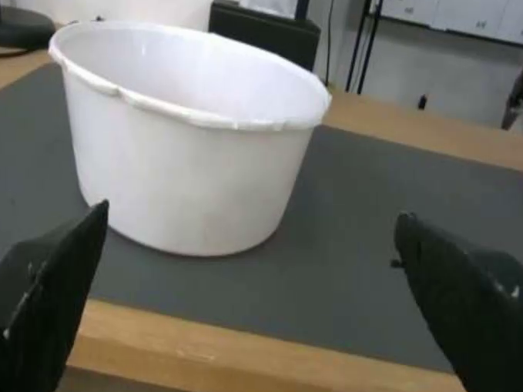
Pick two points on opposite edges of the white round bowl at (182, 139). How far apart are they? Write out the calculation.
Real size ≈ 17.9 cm
Edge pixels: (66, 101), (296, 178)
Size in pixels = sqrt((296 - 66)^2 + (178 - 101)^2) = 243 px
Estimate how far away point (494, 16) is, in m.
2.535
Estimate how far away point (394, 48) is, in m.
2.821
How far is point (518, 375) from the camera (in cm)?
8.3
